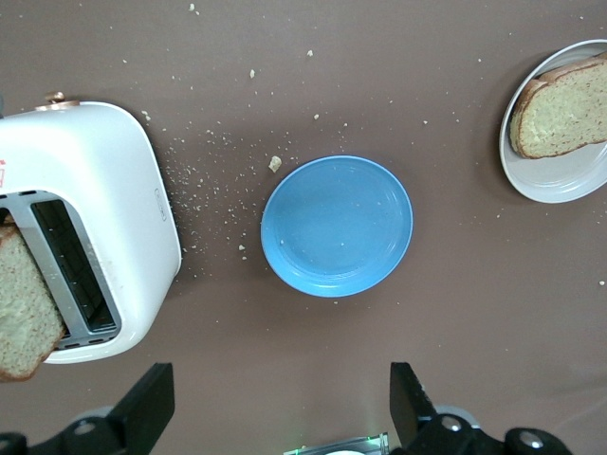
In the photo, the blue plate at (338, 218) appears, relative to the toaster, more to the right.
depth from camera, the toaster vs the blue plate at (338, 218): closer
